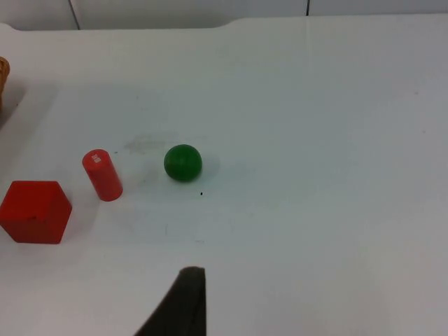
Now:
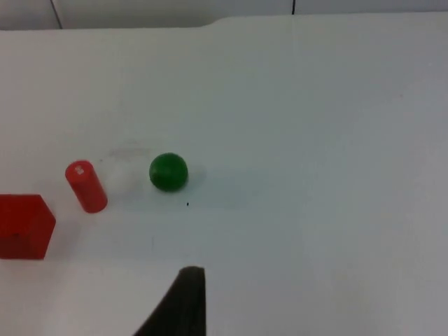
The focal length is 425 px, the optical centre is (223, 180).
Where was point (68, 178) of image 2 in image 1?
[85, 165]
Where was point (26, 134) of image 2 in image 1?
[45, 126]
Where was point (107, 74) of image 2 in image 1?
[124, 71]
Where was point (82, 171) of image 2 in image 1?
[99, 159]
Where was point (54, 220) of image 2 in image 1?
[70, 207]
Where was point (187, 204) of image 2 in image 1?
[201, 194]
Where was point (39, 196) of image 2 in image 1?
[56, 183]
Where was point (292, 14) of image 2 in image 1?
[307, 15]
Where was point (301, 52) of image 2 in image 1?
[314, 51]
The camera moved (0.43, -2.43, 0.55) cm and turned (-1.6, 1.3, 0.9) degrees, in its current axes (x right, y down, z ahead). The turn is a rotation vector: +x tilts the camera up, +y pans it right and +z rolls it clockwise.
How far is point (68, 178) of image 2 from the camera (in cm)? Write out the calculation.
Match in image 1: (85, 165)
Lens distortion: small
Corrected for the turn = (85, 165) rotated by (1.6, -1.3, -0.9) degrees = (74, 155)
Shift in y = 155 - 178 = -23 px
Pixels from centre = 155 - 180 = -25 px
Depth = (focal length · move down - pixels from centre · move ahead) / shift = (425 · (-2.43) - (-25) · 0.55) / (-23) = (-1032.75 - (-13.75)) / (-23) = -1019 / (-23) = 44.3 cm
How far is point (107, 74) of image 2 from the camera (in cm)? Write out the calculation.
Match in image 1: (124, 71)
Lens distortion: small
Corrected for the turn = (124, 71) rotated by (1.6, -1.3, -0.9) degrees = (111, 59)
Shift in y = 59 - 74 = -15 px
Pixels from centre = 59 - 180 = -121 px
Depth = (focal length · move down - pixels from centre · move ahead) / shift = (425 · (-2.43) - (-121) · 0.55) / (-15) = (-1032.75 - (-66.55)) / (-15) = -966.2 / (-15) = 64.4 cm
